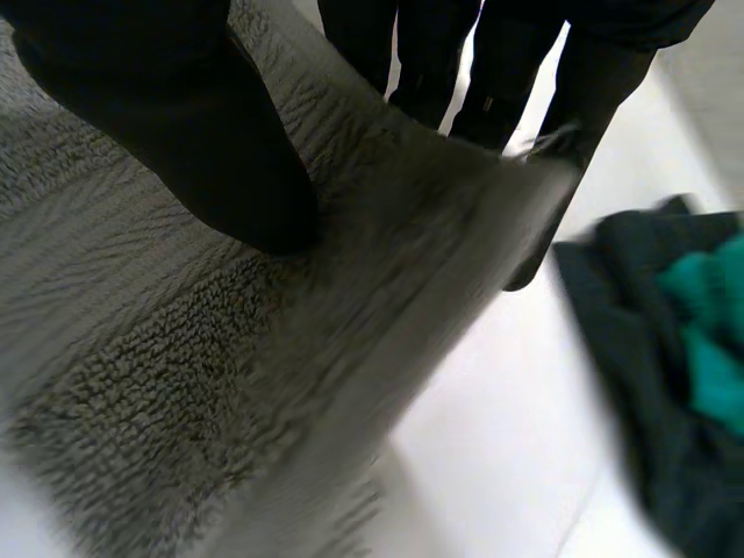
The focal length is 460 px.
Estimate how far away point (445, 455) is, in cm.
19.3
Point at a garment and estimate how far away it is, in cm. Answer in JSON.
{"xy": [686, 462], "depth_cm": 23.0}
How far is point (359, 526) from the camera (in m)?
0.163
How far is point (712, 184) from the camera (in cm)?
53.8
